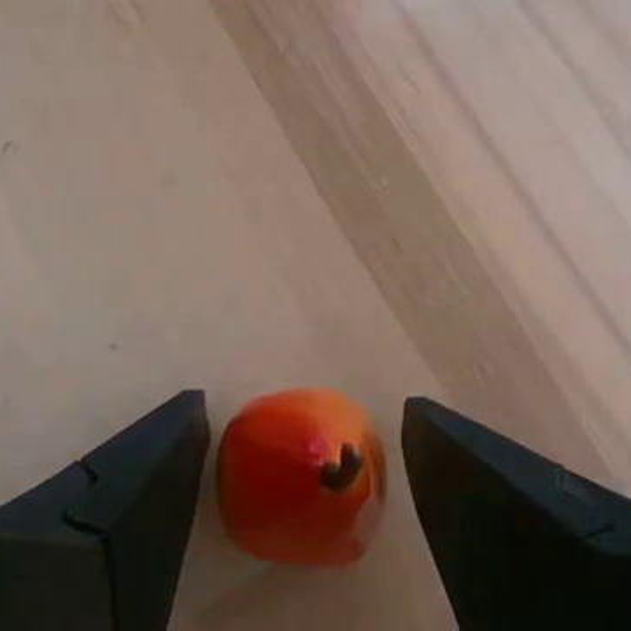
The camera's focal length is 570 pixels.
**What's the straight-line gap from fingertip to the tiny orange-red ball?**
2.3 cm

